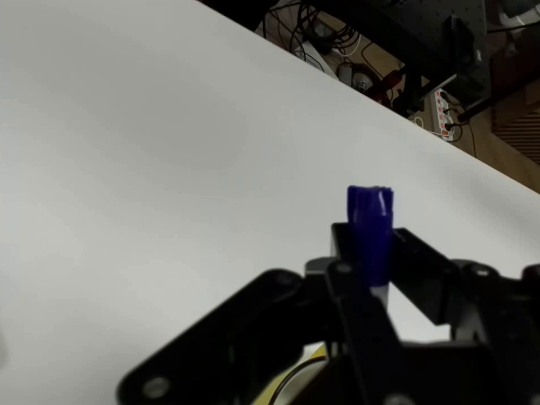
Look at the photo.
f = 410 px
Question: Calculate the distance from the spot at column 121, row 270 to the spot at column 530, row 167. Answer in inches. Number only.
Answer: 93.2

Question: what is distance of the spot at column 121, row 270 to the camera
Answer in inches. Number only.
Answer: 11.8

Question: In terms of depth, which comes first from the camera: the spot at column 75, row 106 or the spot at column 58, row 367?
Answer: spot at column 58, row 367

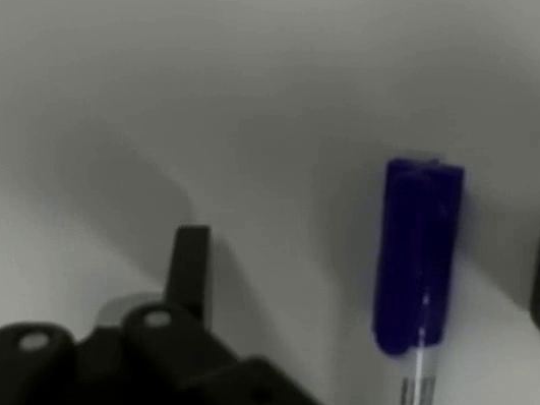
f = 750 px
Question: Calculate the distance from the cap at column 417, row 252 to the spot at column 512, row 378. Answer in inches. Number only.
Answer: 1.8

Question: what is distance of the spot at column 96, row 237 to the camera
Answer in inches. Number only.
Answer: 6.7

